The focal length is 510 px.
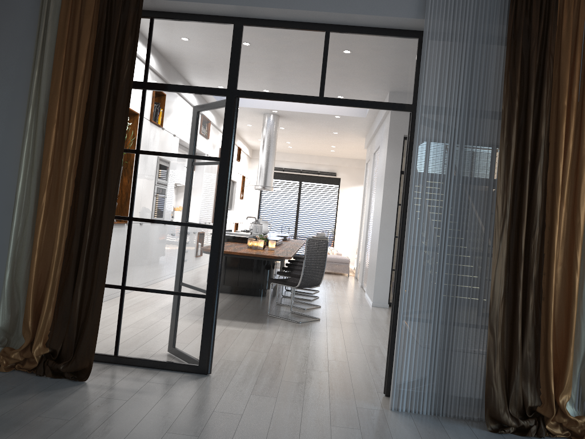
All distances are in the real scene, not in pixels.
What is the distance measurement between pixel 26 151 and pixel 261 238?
343 cm

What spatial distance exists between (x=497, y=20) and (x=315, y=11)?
1260 mm

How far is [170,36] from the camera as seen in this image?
388cm

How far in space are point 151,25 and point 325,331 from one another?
3640mm

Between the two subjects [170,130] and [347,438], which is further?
[170,130]

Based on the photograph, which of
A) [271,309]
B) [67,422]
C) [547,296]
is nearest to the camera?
[67,422]

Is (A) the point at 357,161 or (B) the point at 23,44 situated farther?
(A) the point at 357,161

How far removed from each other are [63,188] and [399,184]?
214 inches

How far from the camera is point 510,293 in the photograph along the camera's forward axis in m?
3.33

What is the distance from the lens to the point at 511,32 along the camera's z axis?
3376mm

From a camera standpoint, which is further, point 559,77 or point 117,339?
point 117,339

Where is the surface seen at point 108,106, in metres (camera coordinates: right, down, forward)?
(-1.29, -0.70, 3.55)

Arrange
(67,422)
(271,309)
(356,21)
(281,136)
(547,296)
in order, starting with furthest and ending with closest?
(281,136) > (271,309) > (356,21) > (547,296) > (67,422)

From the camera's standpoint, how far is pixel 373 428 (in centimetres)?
308

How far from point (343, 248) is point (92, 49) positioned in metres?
13.2

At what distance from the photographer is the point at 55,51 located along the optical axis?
3625 mm

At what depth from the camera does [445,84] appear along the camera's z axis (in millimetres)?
3483

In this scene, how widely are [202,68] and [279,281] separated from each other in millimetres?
3118

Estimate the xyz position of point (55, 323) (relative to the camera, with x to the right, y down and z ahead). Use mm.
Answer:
(-1647, 812, 3514)

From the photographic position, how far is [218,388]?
3.51 m

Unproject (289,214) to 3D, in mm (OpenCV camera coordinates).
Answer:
(-103, 275, 16575)

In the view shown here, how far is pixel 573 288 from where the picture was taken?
3.28 metres

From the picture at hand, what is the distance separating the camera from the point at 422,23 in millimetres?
3632
